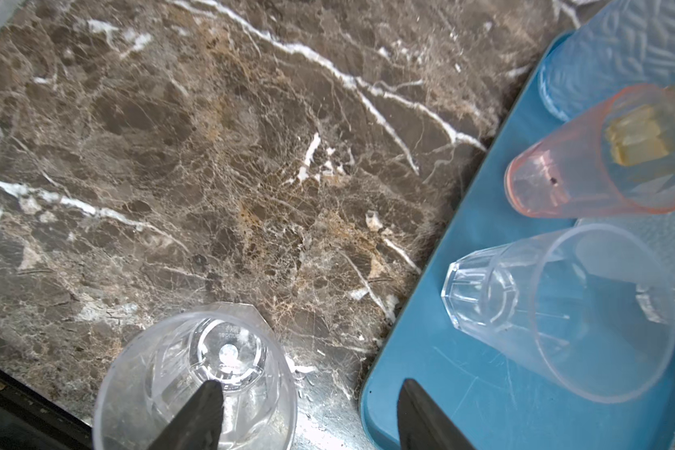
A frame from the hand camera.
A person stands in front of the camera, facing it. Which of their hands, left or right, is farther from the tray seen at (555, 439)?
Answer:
Right
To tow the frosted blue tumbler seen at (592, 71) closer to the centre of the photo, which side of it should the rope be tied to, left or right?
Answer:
Left
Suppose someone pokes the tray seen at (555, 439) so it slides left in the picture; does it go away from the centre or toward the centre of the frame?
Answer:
Toward the centre
